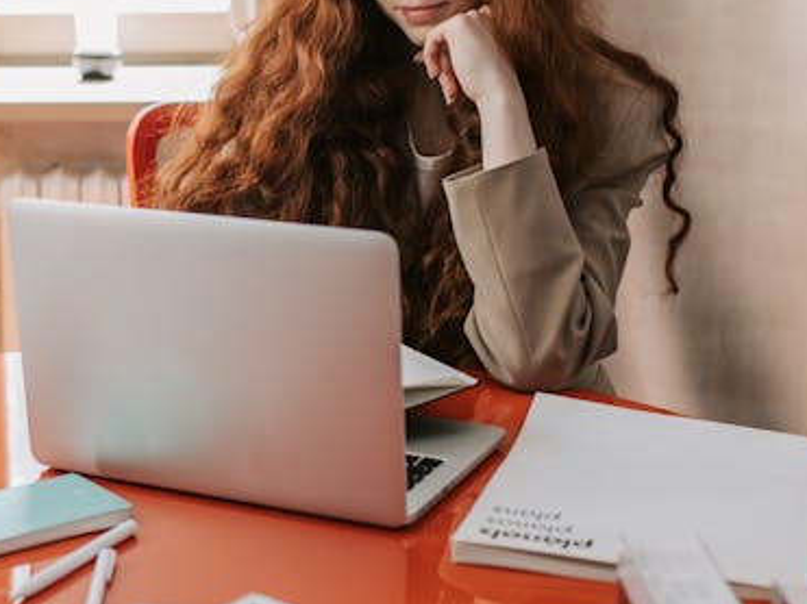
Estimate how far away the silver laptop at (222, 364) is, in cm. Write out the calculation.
Endpoints: (23, 385), (498, 432)
True span ~ 30.9 cm
Apparent span = sqrt((498 - 23)**2 + (432 - 385)**2) = 477 px
Focal length ~ 1420 px
Distance = focal length * true span / apparent span = 1420 * 30.9 / 477 = 92.0 cm
